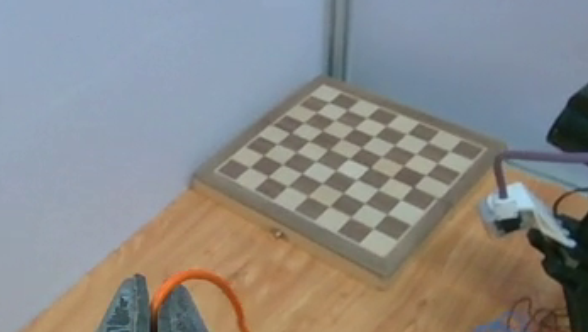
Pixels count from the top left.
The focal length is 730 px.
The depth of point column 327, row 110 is one hundred six centimetres.
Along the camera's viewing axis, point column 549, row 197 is ninety-six centimetres out.
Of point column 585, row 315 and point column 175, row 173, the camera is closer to point column 585, row 315.
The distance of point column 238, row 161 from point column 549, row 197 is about thirty-nine centimetres.
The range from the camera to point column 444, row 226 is ninety-two centimetres.
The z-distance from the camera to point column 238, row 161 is ninety-seven centimetres.
